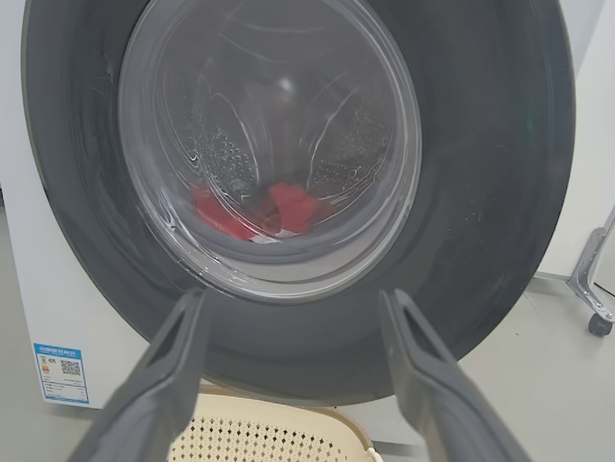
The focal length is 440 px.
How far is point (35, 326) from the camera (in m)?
0.54
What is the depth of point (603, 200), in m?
1.06
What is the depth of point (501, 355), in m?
0.95
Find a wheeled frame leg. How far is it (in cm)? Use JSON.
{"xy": [603, 321], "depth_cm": 101.7}
